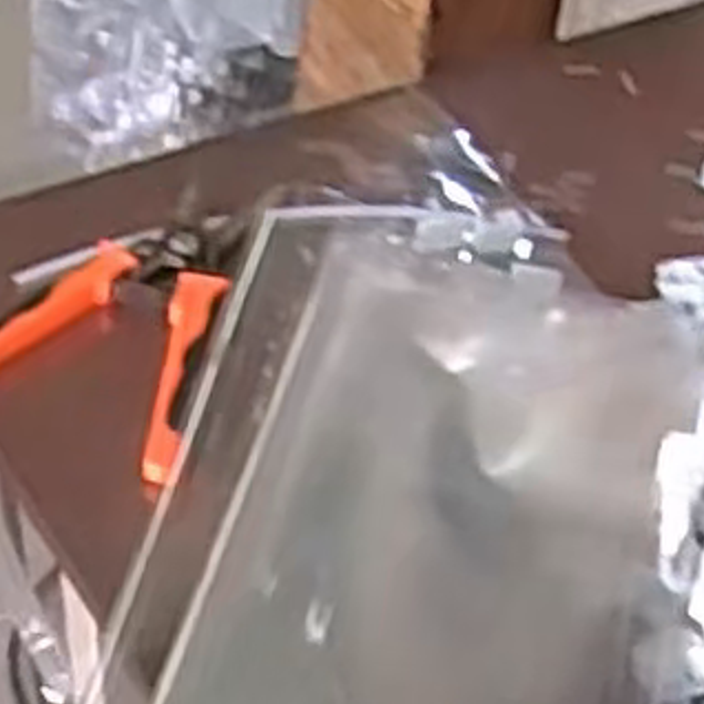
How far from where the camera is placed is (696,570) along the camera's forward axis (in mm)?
564

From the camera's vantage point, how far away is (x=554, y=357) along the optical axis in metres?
0.67

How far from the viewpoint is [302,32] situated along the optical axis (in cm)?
174.2

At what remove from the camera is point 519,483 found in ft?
2.00

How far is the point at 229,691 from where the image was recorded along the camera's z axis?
546 millimetres

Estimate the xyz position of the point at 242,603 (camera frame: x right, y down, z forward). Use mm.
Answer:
(-44, 101, 569)

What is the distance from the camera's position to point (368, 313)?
67.9 cm

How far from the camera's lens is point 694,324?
0.70 meters

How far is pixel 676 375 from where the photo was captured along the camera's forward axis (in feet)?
2.15

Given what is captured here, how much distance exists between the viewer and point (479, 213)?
761 mm

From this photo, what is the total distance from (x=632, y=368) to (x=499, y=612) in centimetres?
14.9

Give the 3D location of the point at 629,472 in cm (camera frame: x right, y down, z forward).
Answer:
(11.7, 5.1, 60.9)

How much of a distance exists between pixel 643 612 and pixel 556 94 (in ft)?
1.31

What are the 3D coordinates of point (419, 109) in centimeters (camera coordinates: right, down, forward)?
(3.9, -13.9, 86.5)
